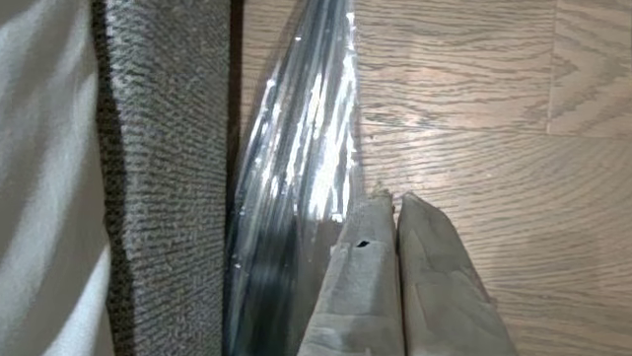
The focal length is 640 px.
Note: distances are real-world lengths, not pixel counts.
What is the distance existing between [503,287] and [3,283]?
1.526 ft

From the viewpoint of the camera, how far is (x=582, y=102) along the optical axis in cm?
55.0

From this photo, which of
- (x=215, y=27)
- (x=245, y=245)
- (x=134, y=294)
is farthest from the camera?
(x=245, y=245)

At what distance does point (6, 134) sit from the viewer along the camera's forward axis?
166mm

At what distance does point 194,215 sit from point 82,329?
0.148 m

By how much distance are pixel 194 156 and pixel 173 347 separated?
0.342 feet

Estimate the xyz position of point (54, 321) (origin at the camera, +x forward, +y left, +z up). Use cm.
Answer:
(19.1, 8.0, -4.4)

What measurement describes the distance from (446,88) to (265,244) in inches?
8.15

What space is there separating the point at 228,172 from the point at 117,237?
29.5 cm

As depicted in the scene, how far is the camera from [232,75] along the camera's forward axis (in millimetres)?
570

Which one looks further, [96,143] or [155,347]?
[155,347]

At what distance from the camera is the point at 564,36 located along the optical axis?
0.553 meters

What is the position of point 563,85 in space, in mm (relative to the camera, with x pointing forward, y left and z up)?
(551, -211, 78)

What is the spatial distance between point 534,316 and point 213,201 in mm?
315

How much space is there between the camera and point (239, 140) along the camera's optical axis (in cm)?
55.6

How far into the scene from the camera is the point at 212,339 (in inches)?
16.05

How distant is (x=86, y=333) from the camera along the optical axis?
21.0 cm

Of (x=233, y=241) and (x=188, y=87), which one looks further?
(x=233, y=241)

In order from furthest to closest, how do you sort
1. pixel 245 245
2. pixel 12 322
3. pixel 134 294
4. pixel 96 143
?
pixel 245 245 > pixel 134 294 > pixel 96 143 > pixel 12 322

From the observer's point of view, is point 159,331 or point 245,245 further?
point 245,245

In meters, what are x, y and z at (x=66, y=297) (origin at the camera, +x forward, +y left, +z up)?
(0.199, 0.079, -0.038)

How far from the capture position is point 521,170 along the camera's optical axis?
55.1 cm

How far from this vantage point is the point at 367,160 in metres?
0.558
